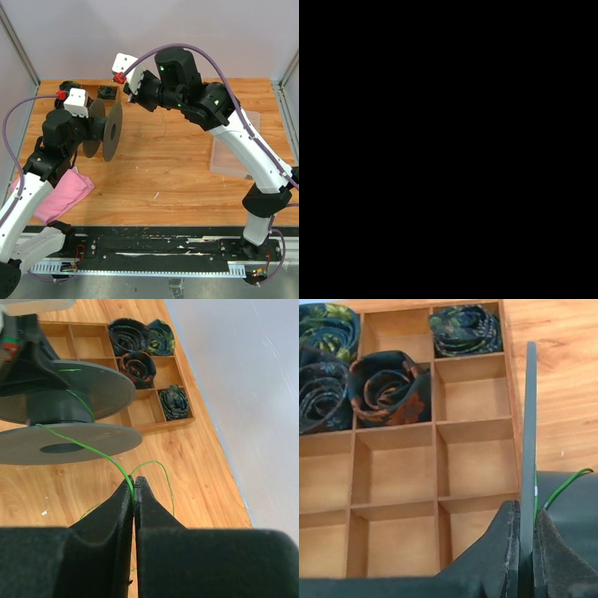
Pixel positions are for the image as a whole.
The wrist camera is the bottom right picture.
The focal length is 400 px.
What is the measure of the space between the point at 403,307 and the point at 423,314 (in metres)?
0.03

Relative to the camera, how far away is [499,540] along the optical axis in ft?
0.34

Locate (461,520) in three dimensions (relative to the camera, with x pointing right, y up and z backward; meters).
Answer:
(0.015, -0.076, -0.428)

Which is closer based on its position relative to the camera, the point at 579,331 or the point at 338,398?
the point at 338,398

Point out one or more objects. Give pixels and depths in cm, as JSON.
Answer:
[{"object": "wooden compartment tray", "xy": [397, 471], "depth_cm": 46.8}]

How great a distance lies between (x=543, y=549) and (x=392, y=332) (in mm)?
498

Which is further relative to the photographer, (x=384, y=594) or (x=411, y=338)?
(x=411, y=338)

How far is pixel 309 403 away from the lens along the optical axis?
0.49m

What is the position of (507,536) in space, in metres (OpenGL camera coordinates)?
(0.016, -0.024, -0.105)

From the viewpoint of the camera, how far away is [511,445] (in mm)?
456

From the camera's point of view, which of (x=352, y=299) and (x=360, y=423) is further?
(x=352, y=299)

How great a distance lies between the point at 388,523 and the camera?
442mm

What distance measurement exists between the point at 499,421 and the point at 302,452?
0.22 meters

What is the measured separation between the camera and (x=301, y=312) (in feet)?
1.70

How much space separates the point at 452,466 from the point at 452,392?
99 mm

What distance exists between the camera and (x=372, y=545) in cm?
43.4

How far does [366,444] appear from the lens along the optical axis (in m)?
0.47

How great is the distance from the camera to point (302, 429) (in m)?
0.45
